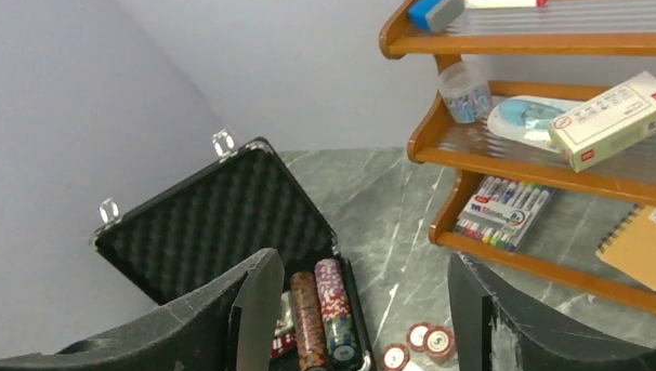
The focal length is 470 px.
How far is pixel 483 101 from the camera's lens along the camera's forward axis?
56.1 cm

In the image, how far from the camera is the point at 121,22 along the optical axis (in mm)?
926

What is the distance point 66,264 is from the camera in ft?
2.80

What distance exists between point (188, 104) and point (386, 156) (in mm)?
448

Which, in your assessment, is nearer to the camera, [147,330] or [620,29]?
[147,330]

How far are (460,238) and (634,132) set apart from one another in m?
0.27

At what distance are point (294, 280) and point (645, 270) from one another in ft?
1.54

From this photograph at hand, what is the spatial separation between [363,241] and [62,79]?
576 mm

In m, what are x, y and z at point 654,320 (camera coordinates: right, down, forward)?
(0.351, 0.146, 0.461)

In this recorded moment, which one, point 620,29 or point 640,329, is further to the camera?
point 640,329

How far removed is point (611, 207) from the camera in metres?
0.56

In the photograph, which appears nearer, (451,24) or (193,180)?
(451,24)

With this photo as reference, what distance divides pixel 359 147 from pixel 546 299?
19.16 inches

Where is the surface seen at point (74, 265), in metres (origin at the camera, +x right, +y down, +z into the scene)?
(-0.436, 0.140, 0.863)

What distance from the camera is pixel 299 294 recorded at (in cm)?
69.2

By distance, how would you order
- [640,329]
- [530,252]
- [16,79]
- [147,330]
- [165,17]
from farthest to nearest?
[165,17]
[16,79]
[530,252]
[640,329]
[147,330]

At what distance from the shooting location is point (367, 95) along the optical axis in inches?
31.93

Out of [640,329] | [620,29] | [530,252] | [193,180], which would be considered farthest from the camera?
[193,180]

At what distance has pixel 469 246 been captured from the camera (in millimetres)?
620

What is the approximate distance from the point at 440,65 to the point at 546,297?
12.59 inches

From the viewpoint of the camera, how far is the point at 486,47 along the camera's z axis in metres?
0.44

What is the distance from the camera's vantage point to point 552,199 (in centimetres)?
60.9

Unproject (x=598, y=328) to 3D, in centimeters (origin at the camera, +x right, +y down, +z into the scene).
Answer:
(30.2, 16.0, 48.8)
